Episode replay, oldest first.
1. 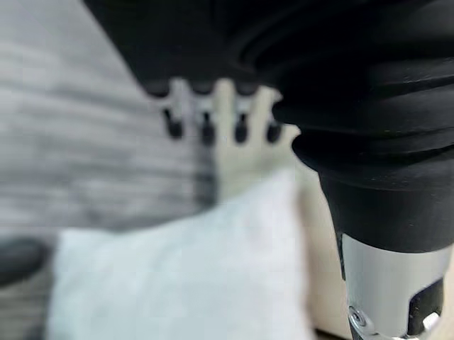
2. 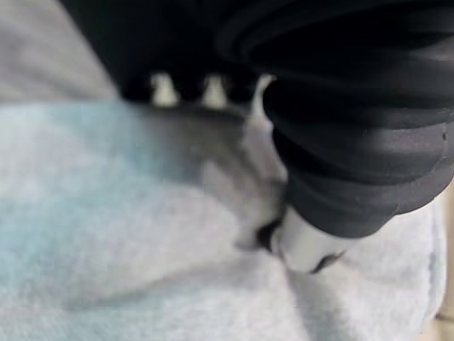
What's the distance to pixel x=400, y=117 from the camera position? 76 millimetres from the camera.
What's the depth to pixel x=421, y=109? About 74 millimetres.
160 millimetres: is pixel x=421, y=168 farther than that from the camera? Nope.
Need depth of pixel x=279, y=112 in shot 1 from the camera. Roughly 85 millimetres from the viewpoint.
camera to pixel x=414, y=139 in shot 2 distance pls I'd say 78 millimetres.
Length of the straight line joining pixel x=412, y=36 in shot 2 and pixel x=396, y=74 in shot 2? Looks like 8 millimetres.
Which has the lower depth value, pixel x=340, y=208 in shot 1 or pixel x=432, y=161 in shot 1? Pixel x=432, y=161 in shot 1.
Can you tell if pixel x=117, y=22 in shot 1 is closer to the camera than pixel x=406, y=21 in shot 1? Nope.
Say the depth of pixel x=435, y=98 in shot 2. 70 millimetres from the camera.
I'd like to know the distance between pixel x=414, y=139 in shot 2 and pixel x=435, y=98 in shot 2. Just about 13 millimetres.
